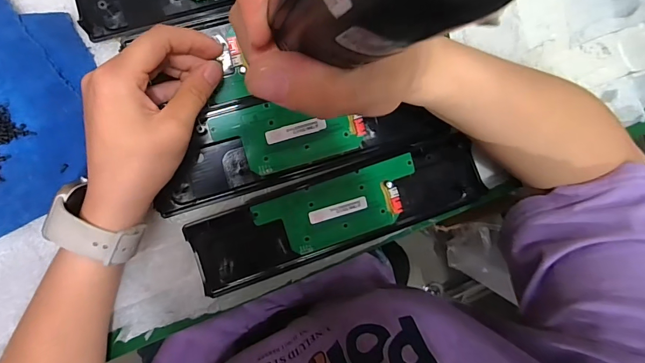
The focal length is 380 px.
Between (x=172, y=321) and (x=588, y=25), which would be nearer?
(x=172, y=321)

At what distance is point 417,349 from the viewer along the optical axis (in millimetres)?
265

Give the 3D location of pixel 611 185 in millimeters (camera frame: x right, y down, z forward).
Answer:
(193, 1, 284)

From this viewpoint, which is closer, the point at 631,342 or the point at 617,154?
the point at 631,342

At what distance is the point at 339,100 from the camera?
12.5 centimetres

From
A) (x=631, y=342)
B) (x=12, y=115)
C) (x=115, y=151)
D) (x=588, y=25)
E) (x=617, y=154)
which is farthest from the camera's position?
(x=588, y=25)

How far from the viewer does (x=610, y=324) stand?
237 millimetres

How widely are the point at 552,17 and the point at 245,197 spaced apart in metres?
0.309

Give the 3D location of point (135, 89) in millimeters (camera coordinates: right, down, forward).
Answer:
(-107, -53, 205)

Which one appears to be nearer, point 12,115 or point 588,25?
point 12,115

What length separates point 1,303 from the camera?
27.0cm

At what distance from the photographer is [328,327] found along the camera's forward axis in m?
0.301

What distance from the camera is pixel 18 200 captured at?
0.260 metres

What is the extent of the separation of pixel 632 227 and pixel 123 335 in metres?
0.366

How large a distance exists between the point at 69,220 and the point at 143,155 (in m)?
0.059

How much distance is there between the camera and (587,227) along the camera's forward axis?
27.4cm

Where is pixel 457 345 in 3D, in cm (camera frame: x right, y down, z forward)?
(8.6, 10.6, 26.8)

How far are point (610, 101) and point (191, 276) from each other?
40.1cm

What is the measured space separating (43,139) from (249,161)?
15.3 centimetres

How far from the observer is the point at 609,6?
36.7cm

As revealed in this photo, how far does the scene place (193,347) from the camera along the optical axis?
0.419 m

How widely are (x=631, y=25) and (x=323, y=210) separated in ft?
1.084

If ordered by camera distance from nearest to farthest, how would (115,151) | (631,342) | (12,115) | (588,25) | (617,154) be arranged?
(115,151) → (631,342) → (12,115) → (617,154) → (588,25)
